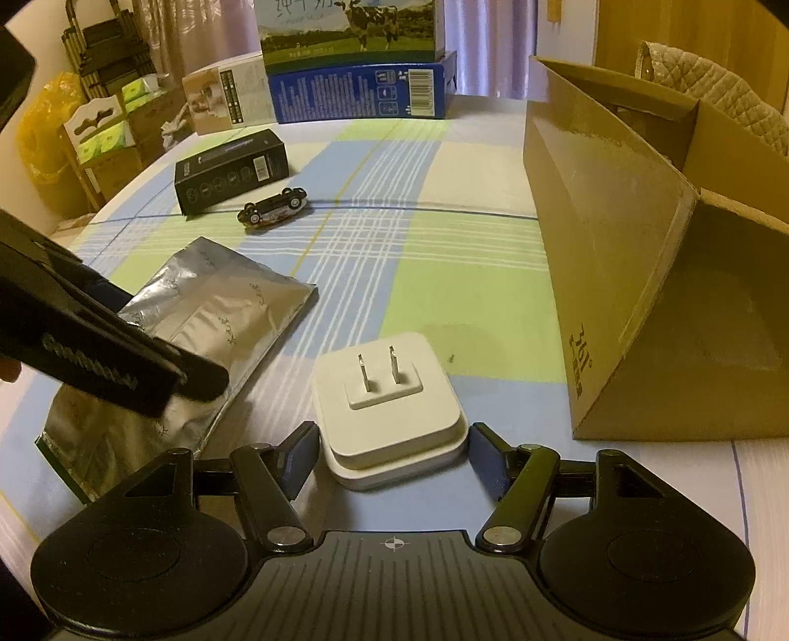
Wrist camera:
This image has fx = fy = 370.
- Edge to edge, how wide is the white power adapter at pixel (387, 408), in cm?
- ~5.1 centimetres
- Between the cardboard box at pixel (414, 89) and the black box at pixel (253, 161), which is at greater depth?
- the cardboard box
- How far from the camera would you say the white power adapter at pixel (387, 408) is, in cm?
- ~13.3 centimetres
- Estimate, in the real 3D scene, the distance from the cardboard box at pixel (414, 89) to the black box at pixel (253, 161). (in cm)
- ~27.1 centimetres
